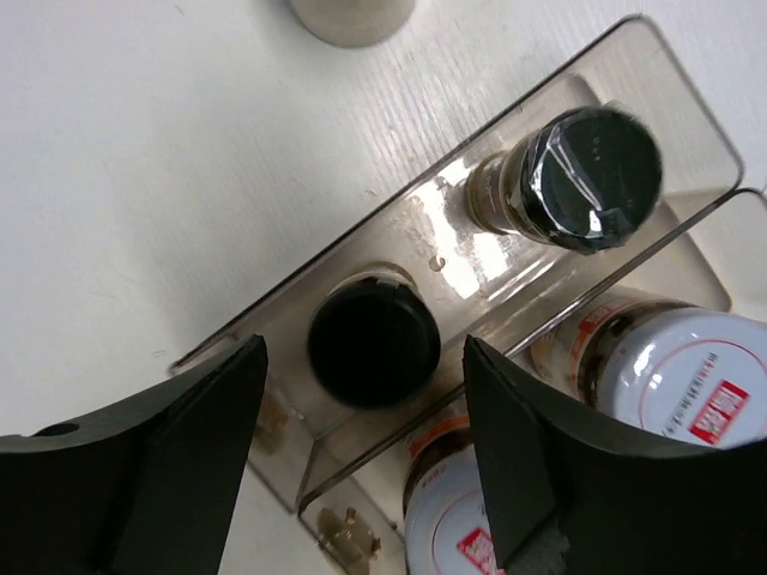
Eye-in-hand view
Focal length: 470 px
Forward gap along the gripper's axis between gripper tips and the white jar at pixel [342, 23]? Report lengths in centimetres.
13.8 cm more.
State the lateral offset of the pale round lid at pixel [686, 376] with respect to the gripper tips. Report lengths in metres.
Should be 0.105 m to the right.
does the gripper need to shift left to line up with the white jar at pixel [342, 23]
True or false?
True.
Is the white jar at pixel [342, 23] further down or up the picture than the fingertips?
The white jar at pixel [342, 23] is further up in the picture.
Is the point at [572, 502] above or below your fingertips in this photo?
The point at [572, 502] appears below the fingertips in the photo.
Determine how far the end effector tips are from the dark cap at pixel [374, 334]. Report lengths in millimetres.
About 13 mm from the dark cap at pixel [374, 334].
